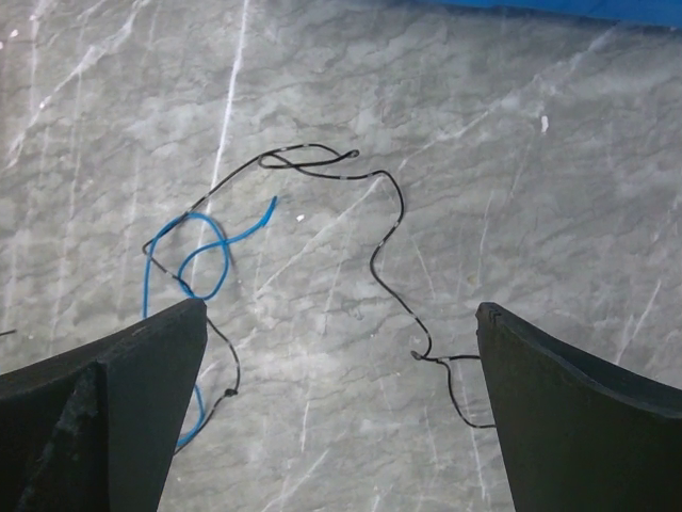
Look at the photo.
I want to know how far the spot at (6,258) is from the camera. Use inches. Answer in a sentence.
The depth of the spot at (6,258) is 10.4 in.
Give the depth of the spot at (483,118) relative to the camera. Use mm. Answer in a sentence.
From the lens, the spot at (483,118) is about 224 mm away.
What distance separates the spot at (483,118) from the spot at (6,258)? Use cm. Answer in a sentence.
The distance from the spot at (483,118) to the spot at (6,258) is 27.0 cm.
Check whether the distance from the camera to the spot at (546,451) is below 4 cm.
no
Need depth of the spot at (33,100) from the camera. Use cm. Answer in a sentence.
The spot at (33,100) has a depth from the camera of 24.6 cm.
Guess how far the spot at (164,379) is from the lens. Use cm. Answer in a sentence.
The z-distance from the camera to the spot at (164,379) is 11.8 cm.
